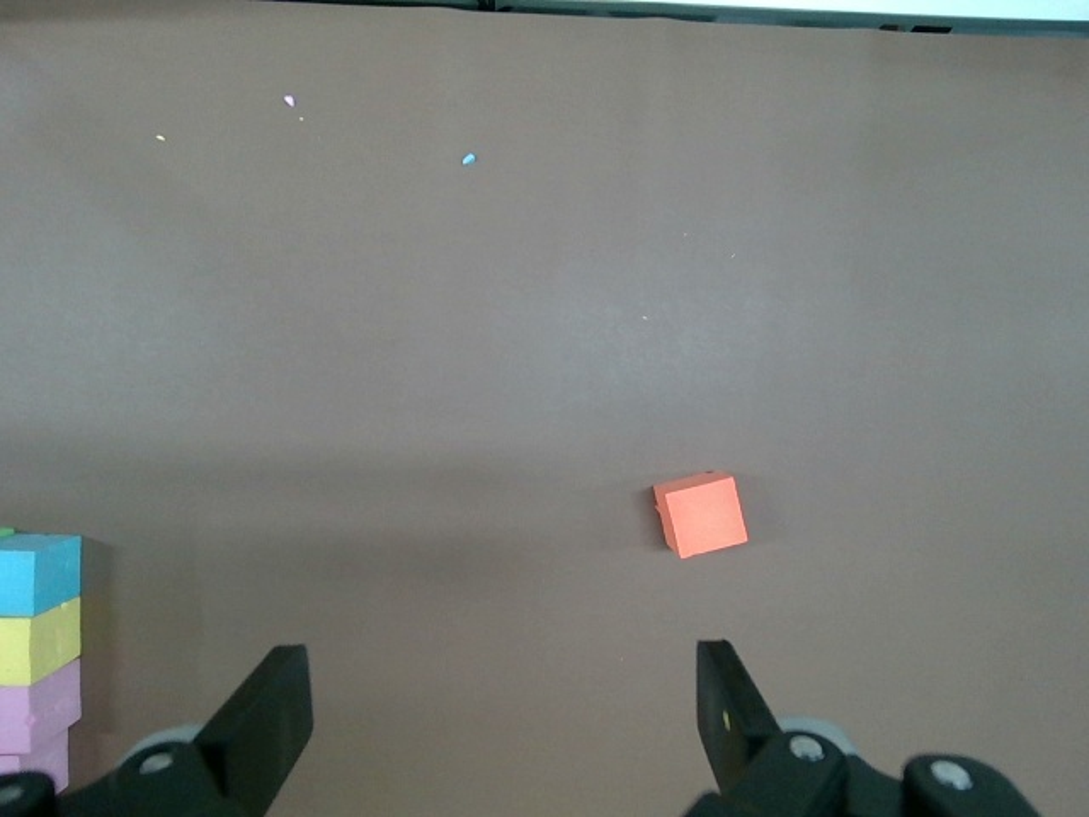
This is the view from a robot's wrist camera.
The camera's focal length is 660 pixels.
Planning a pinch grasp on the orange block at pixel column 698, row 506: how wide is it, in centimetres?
6.7 cm
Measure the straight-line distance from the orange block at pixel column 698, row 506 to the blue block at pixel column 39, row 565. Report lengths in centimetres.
57.4 cm
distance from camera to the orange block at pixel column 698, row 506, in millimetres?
563 mm
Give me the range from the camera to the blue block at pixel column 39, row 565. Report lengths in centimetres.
56.8 cm
